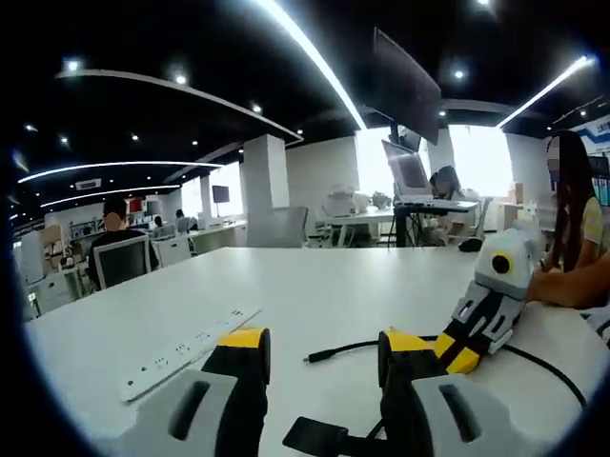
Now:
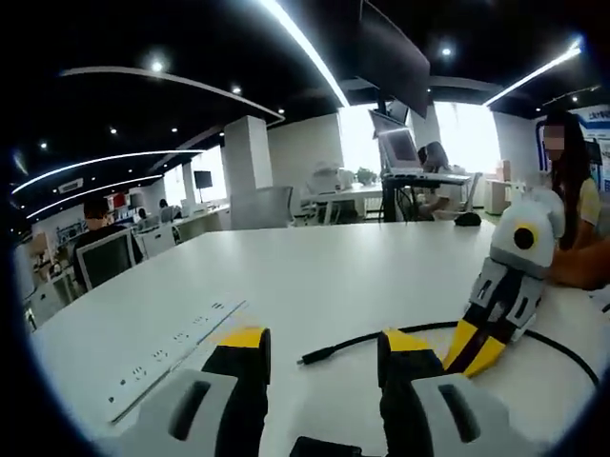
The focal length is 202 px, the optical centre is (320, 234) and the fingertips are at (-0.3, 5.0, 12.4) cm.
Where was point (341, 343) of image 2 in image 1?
[344, 346]
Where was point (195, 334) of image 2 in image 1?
[216, 334]
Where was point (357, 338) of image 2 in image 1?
[359, 343]
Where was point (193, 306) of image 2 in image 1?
[209, 312]
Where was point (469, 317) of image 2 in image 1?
[449, 331]
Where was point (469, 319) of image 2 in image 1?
[449, 332]
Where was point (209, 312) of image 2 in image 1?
[229, 317]
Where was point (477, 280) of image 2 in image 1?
[461, 300]
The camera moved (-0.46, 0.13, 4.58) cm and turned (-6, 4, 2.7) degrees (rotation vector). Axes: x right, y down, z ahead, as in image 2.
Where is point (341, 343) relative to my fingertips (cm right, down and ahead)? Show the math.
Match in image 1: (344, 346)
Lens distortion: too large to triangulate
Estimated depth ≈ 17.7 cm
Right of the camera ≈ 2.1 cm
Down from the camera ≈ 10.8 cm
From the fingertips = (right, down, depth) − fingertips = (2.1, 10.8, 17.7) − (-0.3, 5.0, 12.4) = (2.4, 5.8, 5.3) cm
Between the fingers? no
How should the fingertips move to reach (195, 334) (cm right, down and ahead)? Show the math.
Match in image 1: (216, 334)
Lens distortion: too large to triangulate
Estimated depth ≈ 20.4 cm
Right of the camera ≈ -16.4 cm
Down from the camera ≈ 13.2 cm
From the fingertips = (right, down, depth) − fingertips = (-16.4, 13.2, 20.4) − (-0.3, 5.0, 12.4) = (-16.1, 8.2, 8.0) cm
Between the fingers? no
